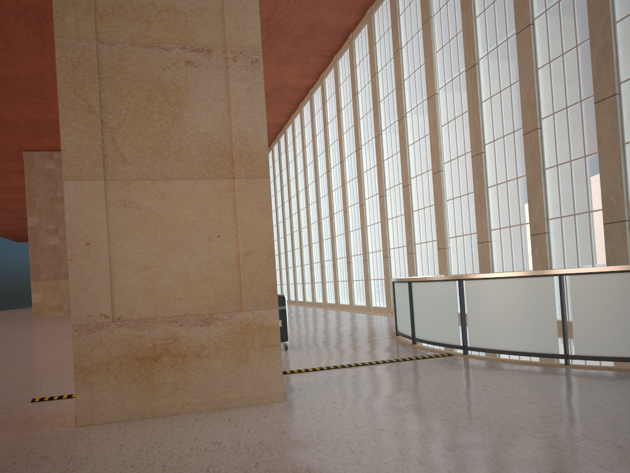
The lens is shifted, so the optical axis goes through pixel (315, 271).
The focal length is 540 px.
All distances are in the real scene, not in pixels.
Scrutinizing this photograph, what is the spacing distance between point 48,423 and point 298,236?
4364 centimetres

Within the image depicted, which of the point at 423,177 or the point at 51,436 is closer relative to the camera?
the point at 51,436

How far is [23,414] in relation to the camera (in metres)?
8.81

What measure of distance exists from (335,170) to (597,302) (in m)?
31.3

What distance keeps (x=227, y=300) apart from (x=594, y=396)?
5.43 meters

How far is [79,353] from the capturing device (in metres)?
7.79

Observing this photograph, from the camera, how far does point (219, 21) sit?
852 cm

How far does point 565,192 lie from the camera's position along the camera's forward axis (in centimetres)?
1730

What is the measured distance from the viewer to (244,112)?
8.55 m

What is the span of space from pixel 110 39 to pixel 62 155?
1893mm

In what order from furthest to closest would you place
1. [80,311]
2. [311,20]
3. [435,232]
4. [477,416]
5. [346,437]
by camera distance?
[311,20] > [435,232] > [80,311] > [477,416] > [346,437]

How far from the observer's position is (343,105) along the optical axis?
122 feet

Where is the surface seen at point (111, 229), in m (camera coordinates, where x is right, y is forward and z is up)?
(-2.99, 7.99, 0.63)

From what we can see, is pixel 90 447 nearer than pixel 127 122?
Yes

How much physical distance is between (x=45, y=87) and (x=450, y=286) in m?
38.6

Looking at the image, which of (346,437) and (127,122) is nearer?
(346,437)

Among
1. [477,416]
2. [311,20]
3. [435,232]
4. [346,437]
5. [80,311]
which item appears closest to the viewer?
[346,437]

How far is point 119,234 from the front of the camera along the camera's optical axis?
26.3 feet

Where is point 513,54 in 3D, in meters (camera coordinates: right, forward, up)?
(7.07, 19.41, 7.75)

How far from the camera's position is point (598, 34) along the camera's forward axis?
15464 mm

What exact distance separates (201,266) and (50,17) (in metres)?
28.9

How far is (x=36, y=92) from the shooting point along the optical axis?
40784 mm

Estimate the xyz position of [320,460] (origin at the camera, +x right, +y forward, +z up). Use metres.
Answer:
(0.06, 5.62, -1.94)
